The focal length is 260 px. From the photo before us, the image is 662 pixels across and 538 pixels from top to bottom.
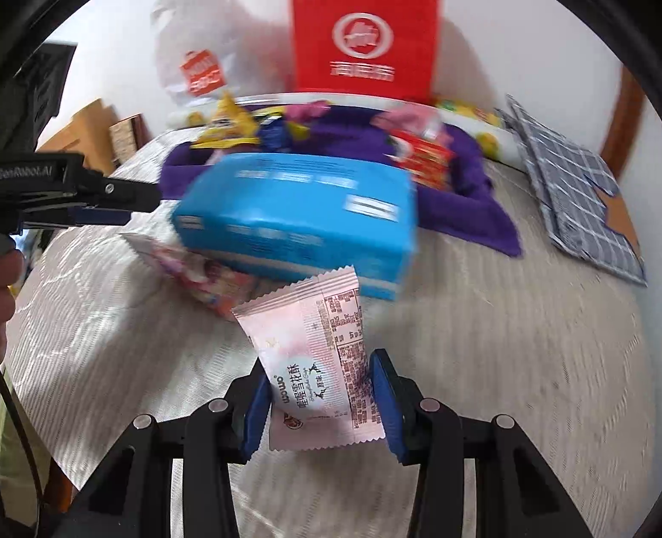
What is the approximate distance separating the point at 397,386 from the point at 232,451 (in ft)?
0.195

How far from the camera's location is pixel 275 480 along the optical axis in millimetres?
102

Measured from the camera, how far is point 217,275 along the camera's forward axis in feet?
0.541

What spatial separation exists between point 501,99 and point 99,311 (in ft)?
2.297

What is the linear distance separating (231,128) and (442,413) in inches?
10.92

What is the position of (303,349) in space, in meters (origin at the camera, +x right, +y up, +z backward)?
(-0.011, -0.031, -0.098)

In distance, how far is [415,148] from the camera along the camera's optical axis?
0.198 metres

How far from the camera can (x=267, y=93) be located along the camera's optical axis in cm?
38.8

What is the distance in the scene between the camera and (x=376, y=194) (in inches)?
5.88

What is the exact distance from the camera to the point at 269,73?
0.365m

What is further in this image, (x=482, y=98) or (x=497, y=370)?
(x=482, y=98)

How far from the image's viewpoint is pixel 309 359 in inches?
3.84

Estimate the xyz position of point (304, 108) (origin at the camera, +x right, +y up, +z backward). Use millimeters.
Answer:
(-29, 188, -266)

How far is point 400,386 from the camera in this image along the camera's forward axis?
85 millimetres

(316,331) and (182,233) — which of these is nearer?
(316,331)

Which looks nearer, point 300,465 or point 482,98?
point 300,465

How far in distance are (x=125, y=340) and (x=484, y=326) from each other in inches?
10.46

